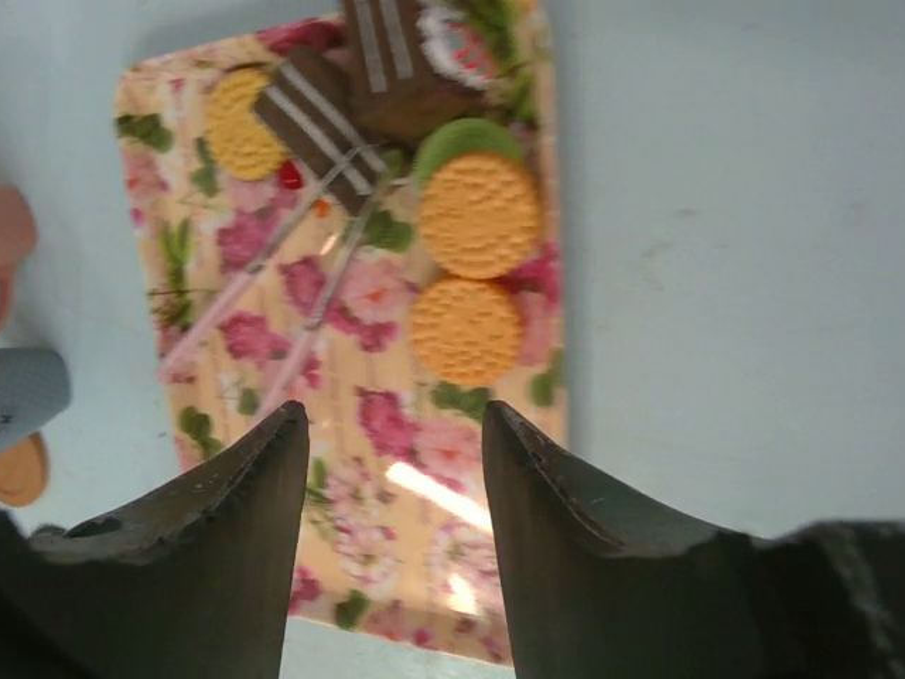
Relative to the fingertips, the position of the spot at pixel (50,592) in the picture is lower.
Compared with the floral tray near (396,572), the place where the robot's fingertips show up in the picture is higher.
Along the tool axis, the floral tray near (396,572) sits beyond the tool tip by 0.027 meters.
